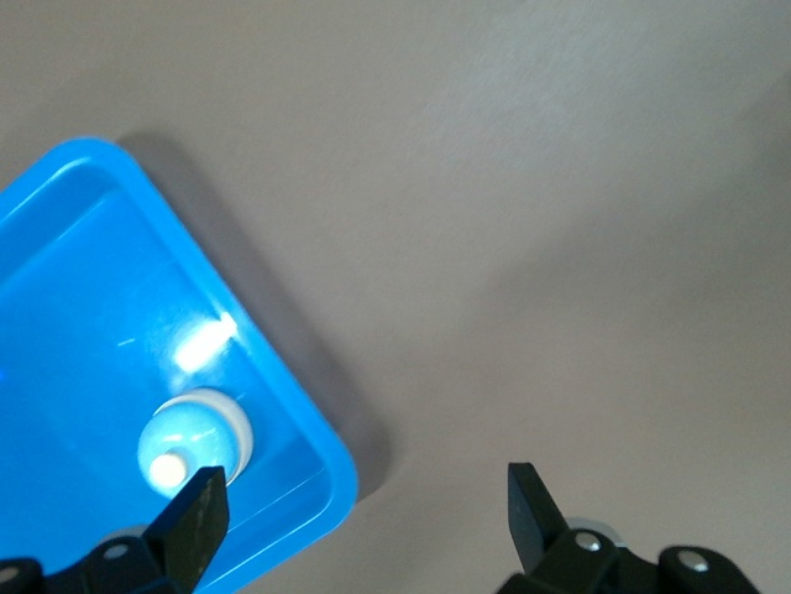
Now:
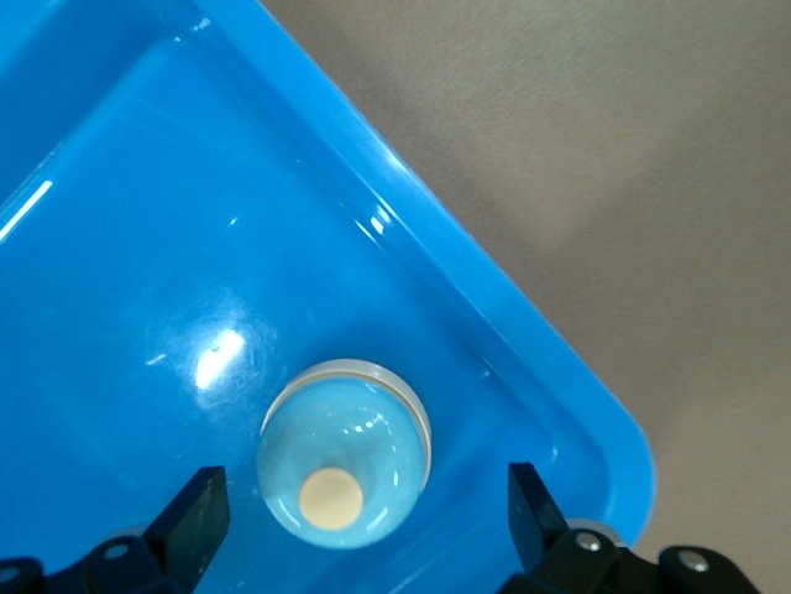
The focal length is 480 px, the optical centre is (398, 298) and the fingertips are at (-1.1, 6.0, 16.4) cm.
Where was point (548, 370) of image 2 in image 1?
[298, 418]
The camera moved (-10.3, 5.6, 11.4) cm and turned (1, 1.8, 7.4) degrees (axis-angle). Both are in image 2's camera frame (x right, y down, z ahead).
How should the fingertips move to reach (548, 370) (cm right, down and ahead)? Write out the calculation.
Same point in image 1: (298, 418)
Lens distortion: small
Without the rotation = (298, 418) rotated by (-1, -1.8, -7.4) degrees = (299, 441)
Shift in x = 299 - 548 = -249 px
Pixels from centre = 299 - 398 = -99 px
Depth = (focal length * move right - pixels from centre * move ahead) / shift = (480 * (-10.3) - (-99) * 11.4) / (-249) = (-4944 - (-1128.6)) / (-249) = -3815.4 / (-249) = 15.3 cm
Right of the camera = (x - centre x) * depth / focal length = (548 - 398) * 15.3 / 480 = 4.8 cm
Down from the camera = (y - centre y) * depth / focal length = (370 - 298) * 15.3 / 480 = 2.3 cm
Offset = (right, down, depth) - fingertips = (4.8, 2.3, 15.3) - (-1.1, 6.0, 16.4) = (5.9, -3.7, -1.1) cm
Would closing now pinch that exact spot? no
